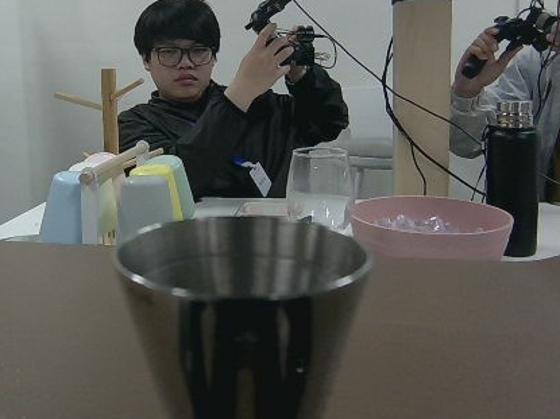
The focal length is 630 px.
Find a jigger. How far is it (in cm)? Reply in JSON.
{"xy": [243, 303], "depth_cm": 12.9}
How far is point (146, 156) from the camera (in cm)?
94.3
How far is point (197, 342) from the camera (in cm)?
13.3
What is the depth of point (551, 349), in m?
0.419
